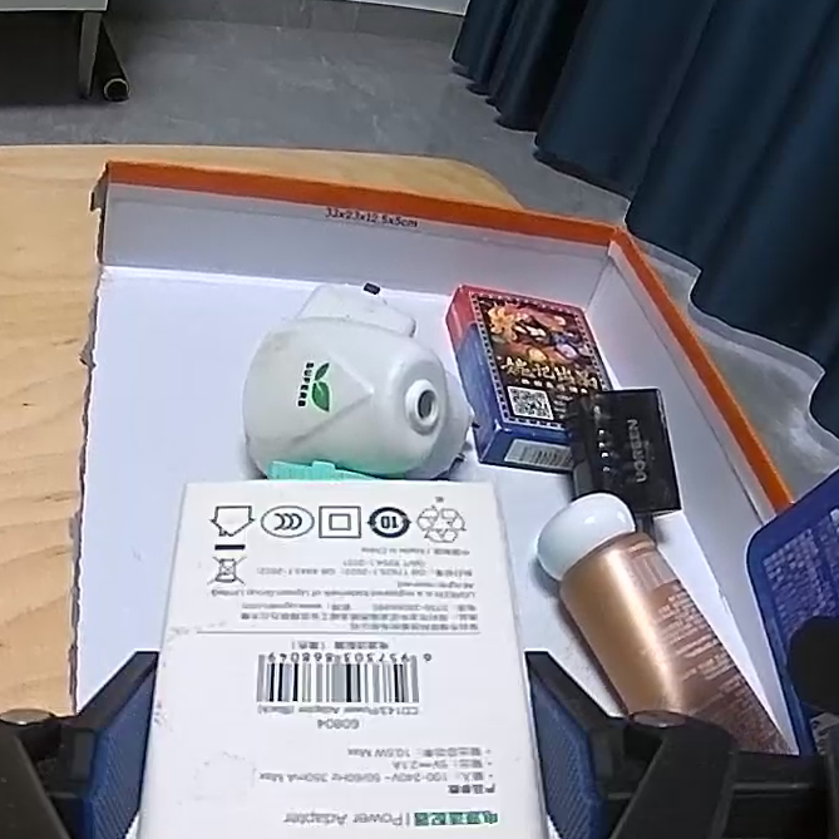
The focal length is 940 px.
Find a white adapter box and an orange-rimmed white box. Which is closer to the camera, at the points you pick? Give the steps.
White adapter box: at (344, 733), depth: about 13.2 cm
Orange-rimmed white box: at (205, 257), depth: about 38.3 cm
Comparison: 13.2 < 38.3
Closer to the camera: white adapter box
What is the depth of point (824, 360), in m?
1.171
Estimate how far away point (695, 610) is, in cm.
27.8
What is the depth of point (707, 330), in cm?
123.0
